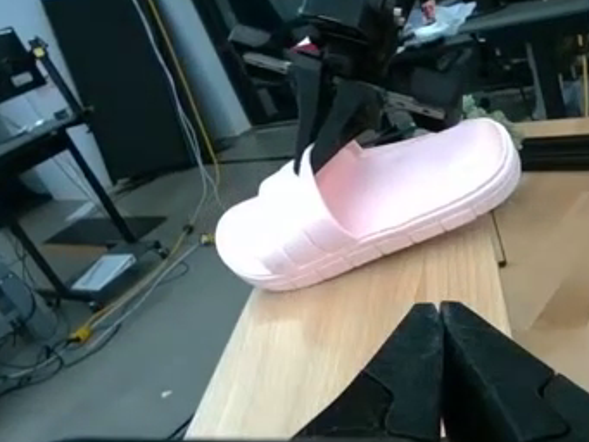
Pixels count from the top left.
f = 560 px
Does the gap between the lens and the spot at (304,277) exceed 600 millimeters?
No.
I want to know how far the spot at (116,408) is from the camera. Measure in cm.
That's 228.8 centimeters.
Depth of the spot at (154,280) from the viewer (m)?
The camera is 3.257 meters from the spot at (154,280).
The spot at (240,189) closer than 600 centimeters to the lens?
Yes.
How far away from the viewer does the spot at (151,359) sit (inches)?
Close to 99.1 inches.
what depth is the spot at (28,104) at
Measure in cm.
329.1 centimeters.
